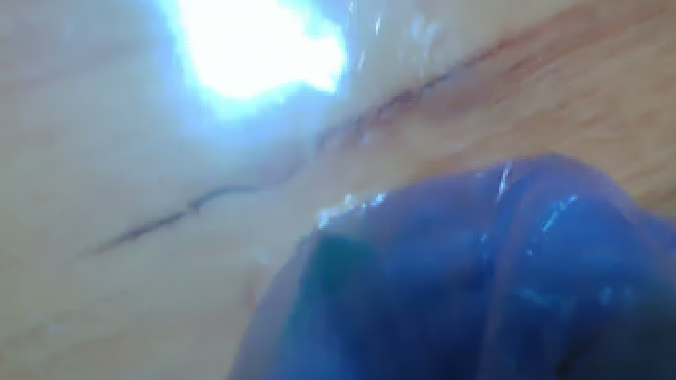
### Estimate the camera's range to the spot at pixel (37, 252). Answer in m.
0.317 meters.

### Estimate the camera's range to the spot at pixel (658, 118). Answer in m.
0.323 meters.

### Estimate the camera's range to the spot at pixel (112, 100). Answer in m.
0.316 meters.

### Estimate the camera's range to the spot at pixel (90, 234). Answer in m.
0.317 meters.

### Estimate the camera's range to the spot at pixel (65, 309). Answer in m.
0.318 meters.

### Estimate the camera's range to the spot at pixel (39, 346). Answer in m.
0.318 meters.

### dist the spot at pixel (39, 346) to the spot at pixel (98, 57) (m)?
0.099 meters.

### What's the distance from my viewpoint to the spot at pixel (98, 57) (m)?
0.316 meters.

